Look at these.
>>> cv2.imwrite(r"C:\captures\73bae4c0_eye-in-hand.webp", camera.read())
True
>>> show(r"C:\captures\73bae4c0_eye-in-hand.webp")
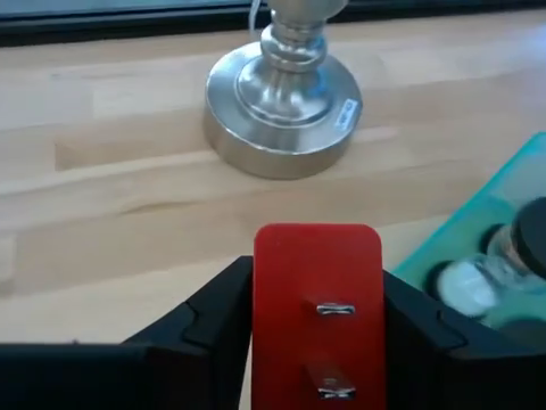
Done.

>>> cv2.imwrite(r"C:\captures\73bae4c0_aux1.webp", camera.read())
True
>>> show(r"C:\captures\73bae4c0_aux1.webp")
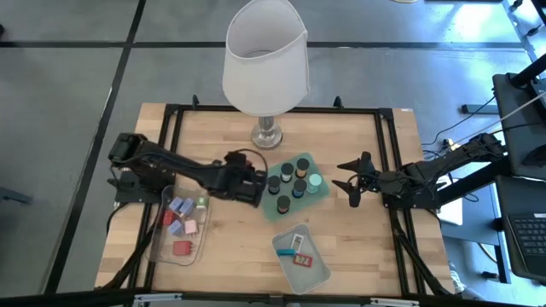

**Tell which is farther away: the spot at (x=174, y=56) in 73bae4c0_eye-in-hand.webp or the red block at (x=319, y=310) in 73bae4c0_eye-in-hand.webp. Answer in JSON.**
{"value": "spot at (x=174, y=56) in 73bae4c0_eye-in-hand.webp"}

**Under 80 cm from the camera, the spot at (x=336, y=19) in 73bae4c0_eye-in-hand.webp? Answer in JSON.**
{"value": true}

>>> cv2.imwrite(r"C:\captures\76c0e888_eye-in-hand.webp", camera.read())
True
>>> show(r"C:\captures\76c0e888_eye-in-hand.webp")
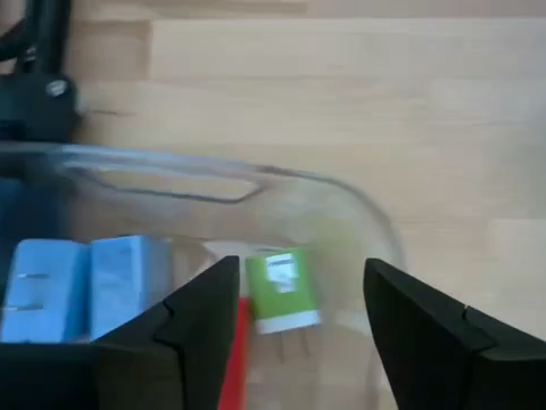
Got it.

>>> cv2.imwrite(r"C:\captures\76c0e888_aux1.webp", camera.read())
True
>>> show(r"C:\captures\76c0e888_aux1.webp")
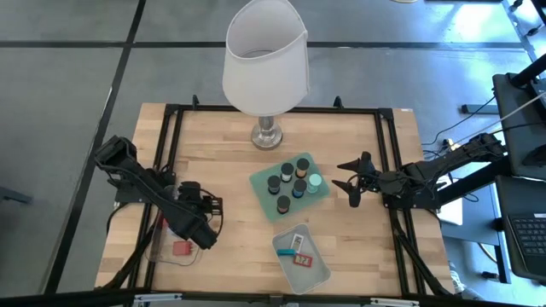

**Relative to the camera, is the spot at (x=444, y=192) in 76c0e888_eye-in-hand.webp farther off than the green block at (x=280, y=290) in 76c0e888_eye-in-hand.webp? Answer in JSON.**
{"value": true}

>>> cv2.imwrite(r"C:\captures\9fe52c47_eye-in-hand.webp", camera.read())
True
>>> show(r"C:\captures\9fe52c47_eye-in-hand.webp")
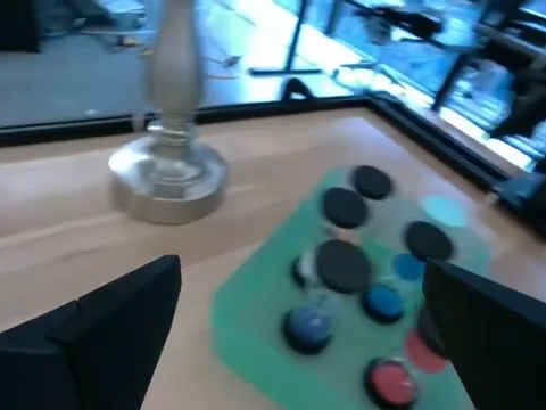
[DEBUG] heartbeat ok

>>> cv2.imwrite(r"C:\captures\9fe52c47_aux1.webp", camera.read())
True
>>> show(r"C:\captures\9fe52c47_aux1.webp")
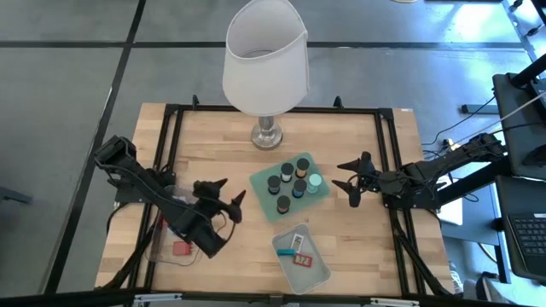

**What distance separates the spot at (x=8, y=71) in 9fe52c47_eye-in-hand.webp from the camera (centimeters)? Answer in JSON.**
{"value_cm": 215.8}

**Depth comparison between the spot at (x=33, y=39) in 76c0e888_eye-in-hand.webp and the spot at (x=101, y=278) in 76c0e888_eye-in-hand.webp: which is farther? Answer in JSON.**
{"value": "spot at (x=33, y=39) in 76c0e888_eye-in-hand.webp"}

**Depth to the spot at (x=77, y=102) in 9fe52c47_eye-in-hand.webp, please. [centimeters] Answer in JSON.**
{"value_cm": 208.6}

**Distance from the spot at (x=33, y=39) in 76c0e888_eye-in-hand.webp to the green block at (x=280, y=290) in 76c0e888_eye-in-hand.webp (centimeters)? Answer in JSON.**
{"value_cm": 22.0}

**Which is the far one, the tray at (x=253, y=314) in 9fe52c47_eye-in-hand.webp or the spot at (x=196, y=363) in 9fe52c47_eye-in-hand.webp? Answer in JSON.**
{"value": "tray at (x=253, y=314) in 9fe52c47_eye-in-hand.webp"}

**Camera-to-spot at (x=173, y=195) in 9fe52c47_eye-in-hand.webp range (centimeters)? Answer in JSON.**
{"value_cm": 38.1}

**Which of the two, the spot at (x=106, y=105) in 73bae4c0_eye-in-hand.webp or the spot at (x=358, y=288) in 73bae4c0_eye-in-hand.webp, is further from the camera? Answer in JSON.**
{"value": "spot at (x=106, y=105) in 73bae4c0_eye-in-hand.webp"}

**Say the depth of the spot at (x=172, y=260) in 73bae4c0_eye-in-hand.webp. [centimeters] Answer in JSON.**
{"value_cm": 25.2}

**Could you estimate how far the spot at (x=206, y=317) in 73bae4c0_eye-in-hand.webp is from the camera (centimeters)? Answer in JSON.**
{"value_cm": 6.8}

